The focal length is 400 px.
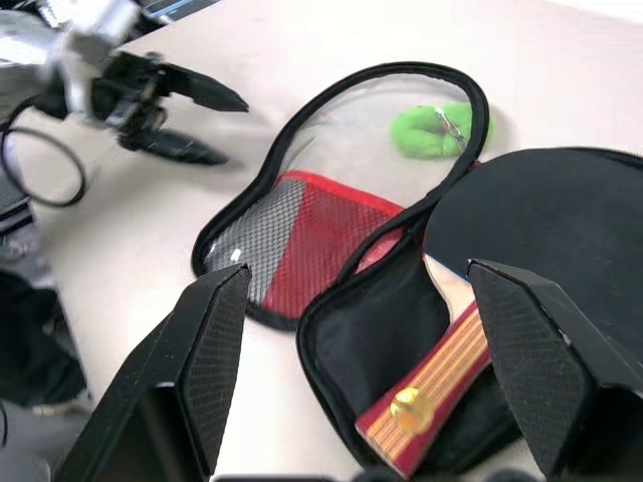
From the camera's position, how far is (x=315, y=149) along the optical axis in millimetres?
355

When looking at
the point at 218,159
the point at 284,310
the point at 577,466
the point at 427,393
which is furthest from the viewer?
the point at 218,159

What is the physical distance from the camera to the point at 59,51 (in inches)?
10.73

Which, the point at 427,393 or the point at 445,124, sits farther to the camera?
the point at 445,124

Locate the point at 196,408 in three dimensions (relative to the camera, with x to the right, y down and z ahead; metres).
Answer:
(-0.020, 0.028, 0.065)

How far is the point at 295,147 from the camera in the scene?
0.36 m

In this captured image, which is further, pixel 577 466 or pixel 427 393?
pixel 427 393

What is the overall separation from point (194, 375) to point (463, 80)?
0.36 metres

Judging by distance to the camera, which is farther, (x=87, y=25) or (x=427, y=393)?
(x=87, y=25)

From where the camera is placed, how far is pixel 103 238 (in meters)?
0.35

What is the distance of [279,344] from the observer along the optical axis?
255 millimetres

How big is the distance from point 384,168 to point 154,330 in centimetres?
28.2

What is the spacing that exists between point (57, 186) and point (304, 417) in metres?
0.34

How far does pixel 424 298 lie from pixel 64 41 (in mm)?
293

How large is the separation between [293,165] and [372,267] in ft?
0.45

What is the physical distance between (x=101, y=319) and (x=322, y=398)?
0.19 metres

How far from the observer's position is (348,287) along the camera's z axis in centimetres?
24.9

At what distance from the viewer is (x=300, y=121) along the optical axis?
0.37 m

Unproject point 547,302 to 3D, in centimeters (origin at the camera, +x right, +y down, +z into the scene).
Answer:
(4.4, 1.2, 7.4)

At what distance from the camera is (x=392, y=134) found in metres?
0.35

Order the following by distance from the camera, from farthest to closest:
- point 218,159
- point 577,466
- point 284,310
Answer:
1. point 218,159
2. point 284,310
3. point 577,466

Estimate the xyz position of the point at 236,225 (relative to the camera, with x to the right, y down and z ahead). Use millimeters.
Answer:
(-62, -12, 309)

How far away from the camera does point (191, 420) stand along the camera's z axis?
64 mm
